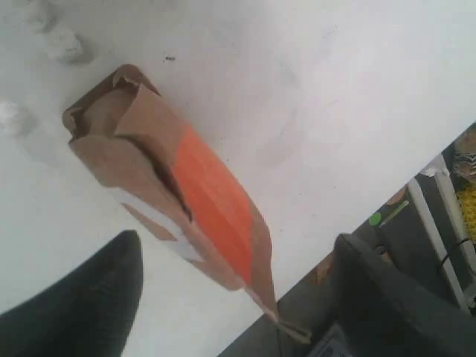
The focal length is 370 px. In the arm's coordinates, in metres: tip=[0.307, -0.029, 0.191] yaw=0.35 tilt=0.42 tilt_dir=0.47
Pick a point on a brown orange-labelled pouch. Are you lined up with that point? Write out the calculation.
Brown orange-labelled pouch: pixel (193, 193)
Where the gripper would land: (208, 226)
Offset right in the image ≈ -0.003 m
Offset up in the image ≈ 0.011 m
Image right, in the arm's axes = (cos(yaw), sin(yaw)) = (cos(0.35), sin(0.35)) = (0.939, 0.343)
Image up, in the arm's axes = (-sin(yaw), cos(yaw)) = (-0.343, 0.939)
Move = offset right × image right + offset up × image up = -0.003 × (0.939, 0.343) + 0.011 × (-0.343, 0.939) = (-0.007, 0.009) m
Target = tip + move = (0.307, -0.029) + (-0.007, 0.009) = (0.300, -0.020) m
Length of the move = √((-0.007)² + 0.009²) = 0.011 m
Lined up (within 0.02 m)? 0.011 < 0.02, so yes
